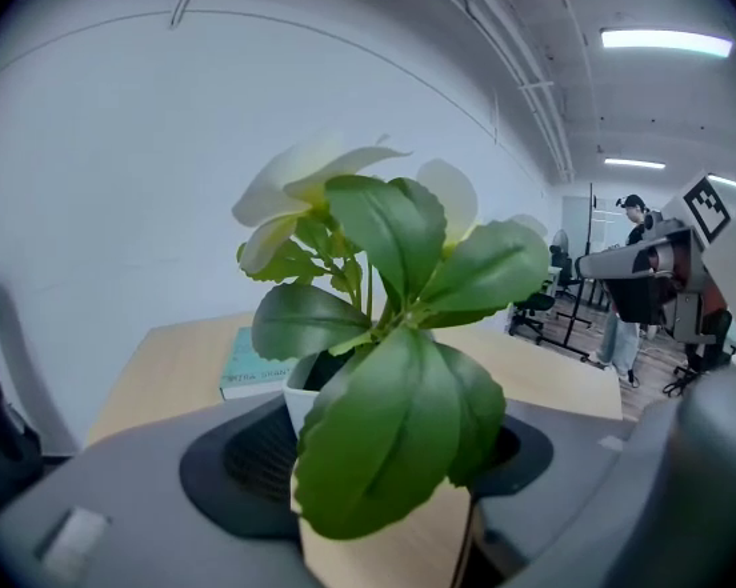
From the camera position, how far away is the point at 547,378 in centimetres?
32.6

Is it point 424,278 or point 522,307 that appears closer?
point 424,278

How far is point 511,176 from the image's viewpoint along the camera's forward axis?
1.887 meters

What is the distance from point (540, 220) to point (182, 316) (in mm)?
4890

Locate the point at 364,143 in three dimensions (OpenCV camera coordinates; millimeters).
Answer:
(-17, -731, 846)

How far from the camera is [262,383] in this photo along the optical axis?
0.306 meters

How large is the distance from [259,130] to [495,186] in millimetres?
2059

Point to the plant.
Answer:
(394, 358)

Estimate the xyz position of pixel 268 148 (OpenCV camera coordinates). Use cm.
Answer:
(-37.8, -55.7, 62.9)

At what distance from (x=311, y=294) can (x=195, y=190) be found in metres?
0.809

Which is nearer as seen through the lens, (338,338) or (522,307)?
(338,338)

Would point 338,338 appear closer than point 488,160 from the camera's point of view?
Yes

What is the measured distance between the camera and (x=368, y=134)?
0.842 meters

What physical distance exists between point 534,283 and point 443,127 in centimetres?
162.7

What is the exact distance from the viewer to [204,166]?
0.520m

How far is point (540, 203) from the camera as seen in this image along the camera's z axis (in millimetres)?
2892

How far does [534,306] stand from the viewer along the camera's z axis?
1.854m

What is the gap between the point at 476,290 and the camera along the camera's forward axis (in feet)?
0.218
